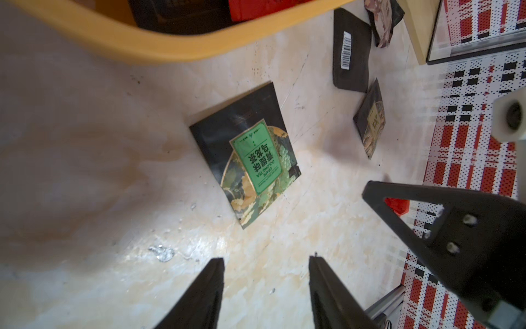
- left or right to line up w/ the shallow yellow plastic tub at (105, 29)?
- Left.
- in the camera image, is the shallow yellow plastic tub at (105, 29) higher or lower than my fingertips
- Higher.
